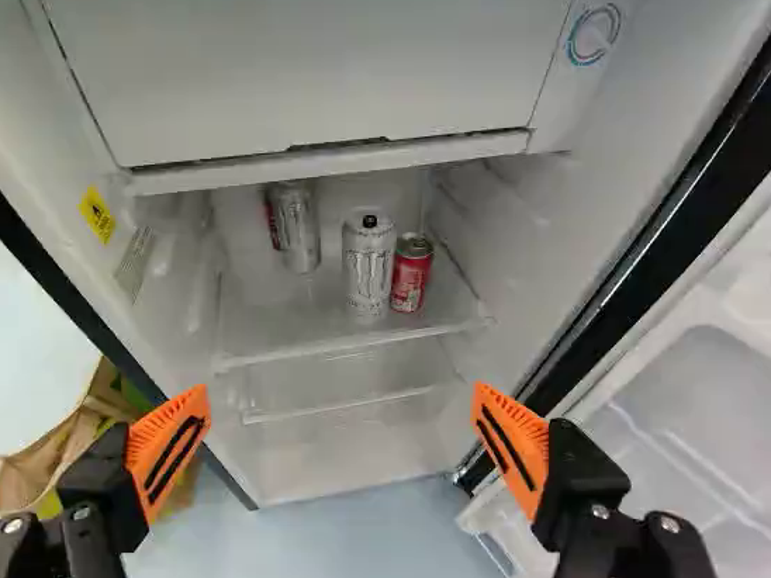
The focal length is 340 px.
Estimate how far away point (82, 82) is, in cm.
20.1
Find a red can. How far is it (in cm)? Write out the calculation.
Location: (412, 248)
Edges: (406, 311), (417, 234)
Span in the image = sqrt((417 - 406)**2 + (311 - 234)**2) = 78 px
Actual span ~ 10.7 cm
Distance = focal length * actual span / span in the image = 340 * 10.7 / 78 = 46.6 cm
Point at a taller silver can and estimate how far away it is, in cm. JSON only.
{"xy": [369, 231], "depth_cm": 37.0}
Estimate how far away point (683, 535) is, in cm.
9.4
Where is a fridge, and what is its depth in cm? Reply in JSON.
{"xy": [566, 123], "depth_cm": 28.6}
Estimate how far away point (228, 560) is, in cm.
61.5
